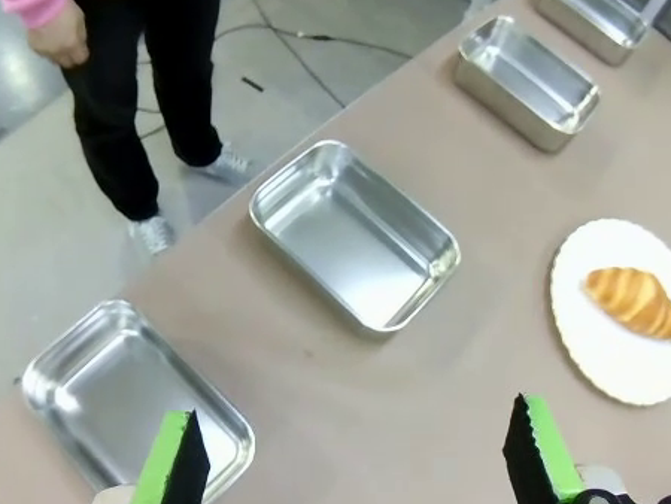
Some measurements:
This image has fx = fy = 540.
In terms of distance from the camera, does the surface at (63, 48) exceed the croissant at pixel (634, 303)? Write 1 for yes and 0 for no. 1
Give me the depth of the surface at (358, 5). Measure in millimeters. The camera is 2024 mm from the surface at (358, 5).
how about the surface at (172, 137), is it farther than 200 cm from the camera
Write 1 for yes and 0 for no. 0
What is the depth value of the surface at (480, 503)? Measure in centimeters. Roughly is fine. Around 46 cm.
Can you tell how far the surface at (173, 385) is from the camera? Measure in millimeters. Around 460 mm.
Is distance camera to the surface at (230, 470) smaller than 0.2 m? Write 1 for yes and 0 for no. 0
